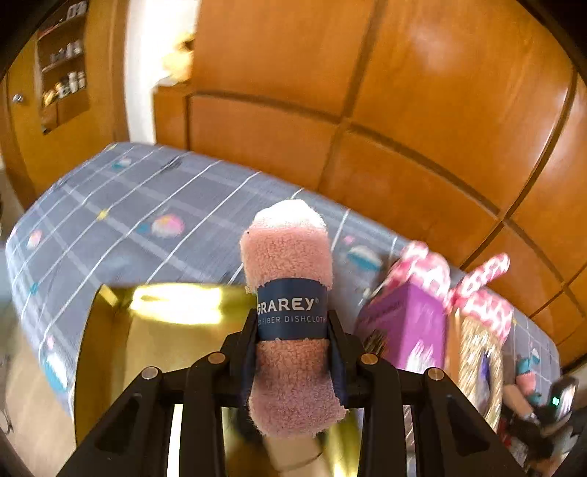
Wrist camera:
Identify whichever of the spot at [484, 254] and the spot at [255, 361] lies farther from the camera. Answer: The spot at [484, 254]
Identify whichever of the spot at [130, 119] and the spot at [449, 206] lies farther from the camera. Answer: The spot at [130, 119]
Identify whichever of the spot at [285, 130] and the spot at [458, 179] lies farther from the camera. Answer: The spot at [285, 130]
